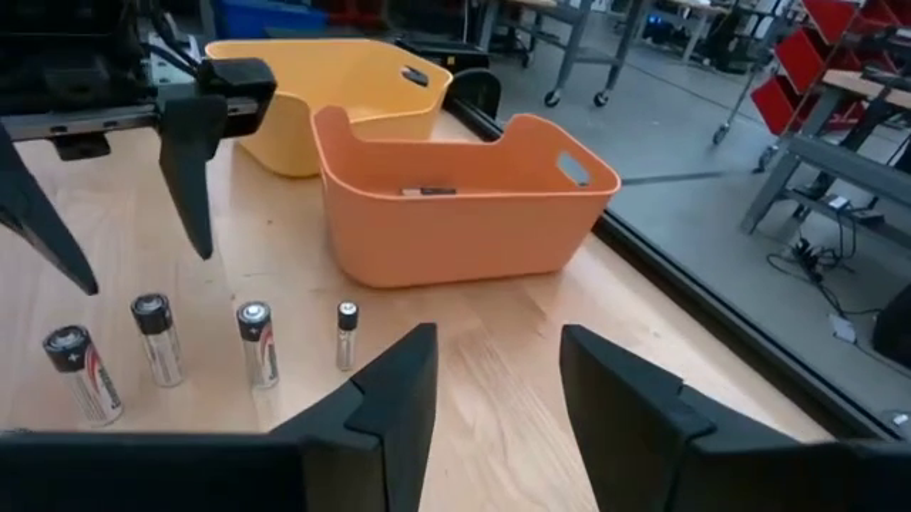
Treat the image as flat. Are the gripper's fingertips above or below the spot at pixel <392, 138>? Below
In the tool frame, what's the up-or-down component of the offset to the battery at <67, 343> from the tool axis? Down 3.7 cm
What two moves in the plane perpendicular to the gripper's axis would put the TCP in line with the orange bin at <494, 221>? Right 1.1 cm; down 2.3 cm
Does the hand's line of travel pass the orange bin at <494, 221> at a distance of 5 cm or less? Yes
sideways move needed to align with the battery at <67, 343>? Left 16.2 cm
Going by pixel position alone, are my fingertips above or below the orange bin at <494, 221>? Below
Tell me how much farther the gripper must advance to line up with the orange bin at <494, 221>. 17.9 cm
